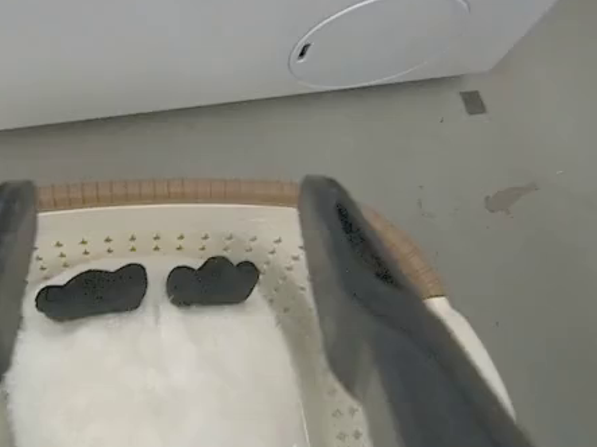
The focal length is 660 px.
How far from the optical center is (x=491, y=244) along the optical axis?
1.642ft

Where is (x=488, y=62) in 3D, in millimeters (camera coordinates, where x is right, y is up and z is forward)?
(134, 117, 493)

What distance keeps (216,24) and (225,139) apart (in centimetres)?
12.8

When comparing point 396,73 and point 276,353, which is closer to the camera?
point 276,353

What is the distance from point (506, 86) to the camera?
54.5 centimetres

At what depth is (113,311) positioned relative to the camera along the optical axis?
0.999ft

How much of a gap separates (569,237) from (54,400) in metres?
0.381

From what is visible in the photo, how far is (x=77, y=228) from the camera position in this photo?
30.0 cm

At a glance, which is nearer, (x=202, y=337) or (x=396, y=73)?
(x=202, y=337)

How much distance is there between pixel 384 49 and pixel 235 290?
0.198 meters

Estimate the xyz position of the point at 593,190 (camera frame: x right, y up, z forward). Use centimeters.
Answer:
(21.6, 2.6, 53.1)

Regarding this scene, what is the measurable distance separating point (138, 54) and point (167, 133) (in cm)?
10.6

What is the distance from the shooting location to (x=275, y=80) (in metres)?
0.440

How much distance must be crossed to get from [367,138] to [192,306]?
23.8 cm

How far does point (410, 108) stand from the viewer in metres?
0.522

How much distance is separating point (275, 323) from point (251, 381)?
1.67 inches

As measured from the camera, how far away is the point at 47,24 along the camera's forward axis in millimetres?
320

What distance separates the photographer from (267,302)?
14.13 inches

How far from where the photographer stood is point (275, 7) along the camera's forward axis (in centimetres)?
35.6

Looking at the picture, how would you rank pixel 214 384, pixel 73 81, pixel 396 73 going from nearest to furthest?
pixel 214 384 < pixel 73 81 < pixel 396 73

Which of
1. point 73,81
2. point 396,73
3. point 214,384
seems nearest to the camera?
point 214,384

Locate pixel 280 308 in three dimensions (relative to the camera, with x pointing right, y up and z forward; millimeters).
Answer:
(-12, -48, 385)
